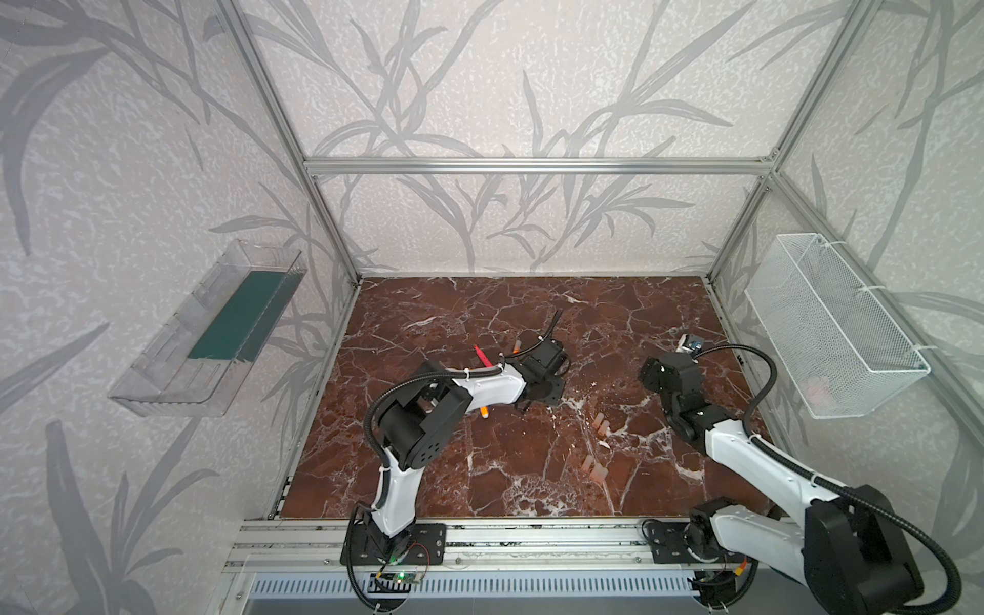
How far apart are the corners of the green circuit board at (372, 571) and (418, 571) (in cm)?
8.5
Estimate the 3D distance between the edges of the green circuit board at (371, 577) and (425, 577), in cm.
10.0
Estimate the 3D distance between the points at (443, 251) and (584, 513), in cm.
83.6
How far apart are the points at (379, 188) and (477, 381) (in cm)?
70.3
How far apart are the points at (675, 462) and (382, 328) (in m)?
0.852
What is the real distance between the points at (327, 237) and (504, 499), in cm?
86.6
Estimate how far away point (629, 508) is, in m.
0.801
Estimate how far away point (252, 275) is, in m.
0.789
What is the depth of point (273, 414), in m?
0.884
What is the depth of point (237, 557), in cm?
74.4
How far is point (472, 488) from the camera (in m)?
0.824
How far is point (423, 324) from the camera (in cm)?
111.1
